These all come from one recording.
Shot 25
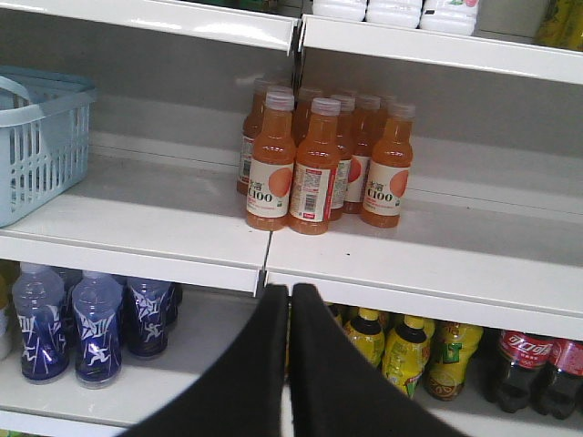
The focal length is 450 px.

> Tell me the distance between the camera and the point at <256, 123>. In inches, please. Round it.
29 inches.
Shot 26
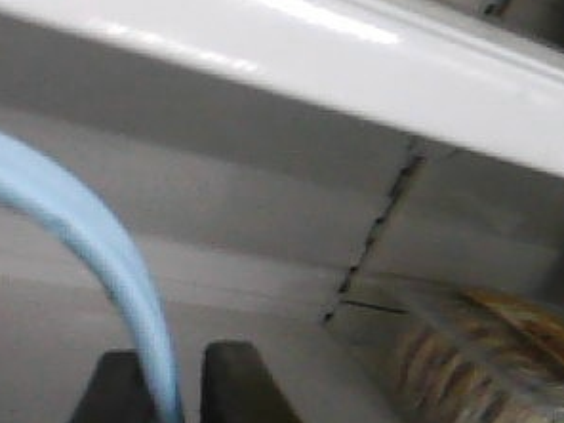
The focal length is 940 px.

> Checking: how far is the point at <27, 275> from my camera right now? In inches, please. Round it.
26 inches.
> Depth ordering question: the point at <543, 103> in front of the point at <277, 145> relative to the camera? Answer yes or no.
Yes.
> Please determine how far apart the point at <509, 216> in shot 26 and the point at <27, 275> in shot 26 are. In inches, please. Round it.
17 inches.
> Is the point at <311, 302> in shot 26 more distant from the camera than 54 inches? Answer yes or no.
No.
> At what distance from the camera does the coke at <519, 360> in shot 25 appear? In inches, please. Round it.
30 inches.
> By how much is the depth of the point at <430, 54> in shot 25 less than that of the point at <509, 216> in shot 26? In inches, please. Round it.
17 inches.
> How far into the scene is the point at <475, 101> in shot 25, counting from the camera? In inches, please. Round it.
32 inches.
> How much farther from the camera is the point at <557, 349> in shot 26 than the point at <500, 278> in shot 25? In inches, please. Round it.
5 inches.
